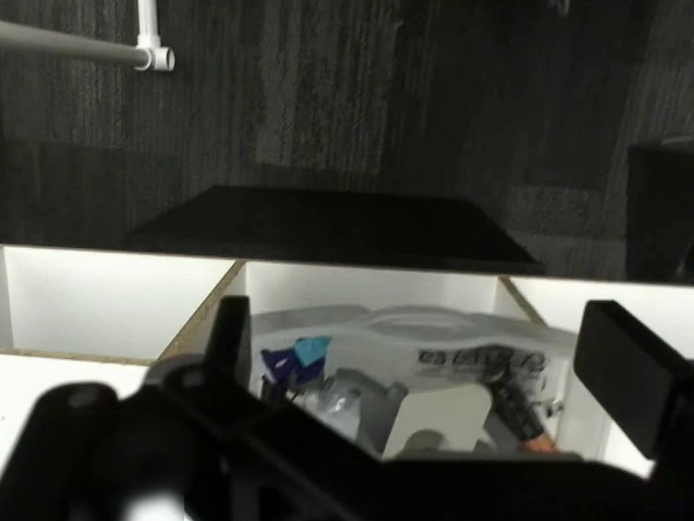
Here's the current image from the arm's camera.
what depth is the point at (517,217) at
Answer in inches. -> Roughly 46.3in.
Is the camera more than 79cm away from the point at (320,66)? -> Yes.
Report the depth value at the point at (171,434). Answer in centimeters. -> Roughly 10.8cm.
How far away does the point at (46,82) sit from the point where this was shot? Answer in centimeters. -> Roughly 113.4cm.
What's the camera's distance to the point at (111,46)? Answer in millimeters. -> Roughly 940mm.
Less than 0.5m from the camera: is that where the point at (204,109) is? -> No.
